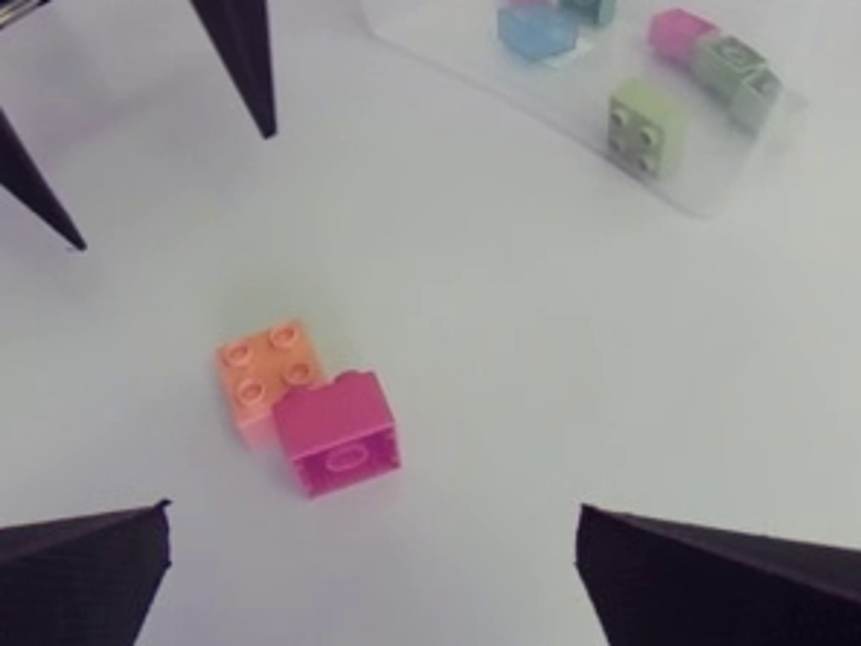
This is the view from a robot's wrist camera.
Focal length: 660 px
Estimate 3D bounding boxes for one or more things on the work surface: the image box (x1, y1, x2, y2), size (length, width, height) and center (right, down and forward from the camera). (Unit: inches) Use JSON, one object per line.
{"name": "magenta toy brick", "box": [273, 372, 401, 498], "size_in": [1.2, 0.8, 1.2], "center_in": [-1.1, 1.4, 7.7]}

